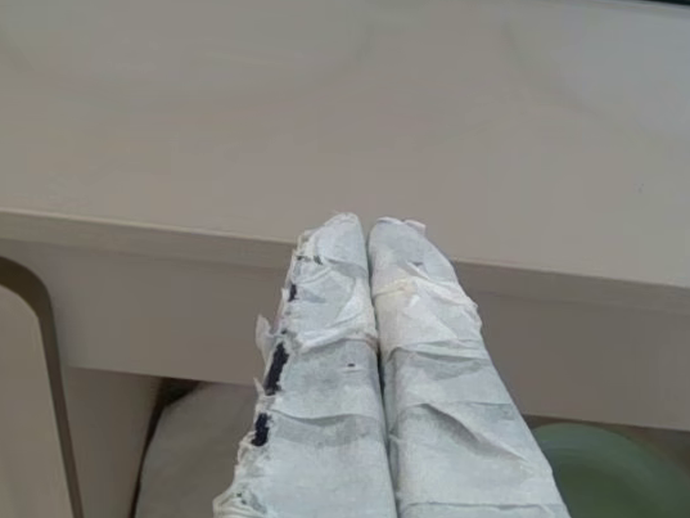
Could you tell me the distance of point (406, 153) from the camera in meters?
0.38

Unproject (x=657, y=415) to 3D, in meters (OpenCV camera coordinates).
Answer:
(0.149, 0.075, 0.405)

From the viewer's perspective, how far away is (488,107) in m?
0.42

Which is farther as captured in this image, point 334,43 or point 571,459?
point 571,459

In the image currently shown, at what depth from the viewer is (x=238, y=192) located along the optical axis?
0.34 m

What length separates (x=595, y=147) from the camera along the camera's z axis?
0.41m

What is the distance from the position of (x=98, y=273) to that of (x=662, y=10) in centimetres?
39.8

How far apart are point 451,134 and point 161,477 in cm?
44.4

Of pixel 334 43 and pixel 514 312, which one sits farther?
pixel 334 43

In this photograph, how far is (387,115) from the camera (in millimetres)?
407

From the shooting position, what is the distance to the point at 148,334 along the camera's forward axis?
376 millimetres

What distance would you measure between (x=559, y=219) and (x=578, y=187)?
0.03 m

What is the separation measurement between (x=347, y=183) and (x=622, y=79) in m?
0.20

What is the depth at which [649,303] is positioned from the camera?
0.35 m

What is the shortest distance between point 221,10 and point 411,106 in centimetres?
12.9

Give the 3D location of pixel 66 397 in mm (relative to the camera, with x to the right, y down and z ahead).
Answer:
(-138, 69, 406)

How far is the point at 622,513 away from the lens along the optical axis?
2.494 ft

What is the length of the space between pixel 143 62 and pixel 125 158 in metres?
0.09

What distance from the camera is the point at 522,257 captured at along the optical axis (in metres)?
0.34

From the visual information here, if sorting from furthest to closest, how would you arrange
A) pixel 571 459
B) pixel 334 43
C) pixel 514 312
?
pixel 571 459
pixel 334 43
pixel 514 312

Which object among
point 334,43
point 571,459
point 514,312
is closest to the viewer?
point 514,312

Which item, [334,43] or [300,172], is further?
[334,43]

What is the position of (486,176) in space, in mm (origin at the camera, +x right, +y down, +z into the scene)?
(62, -36, 377)
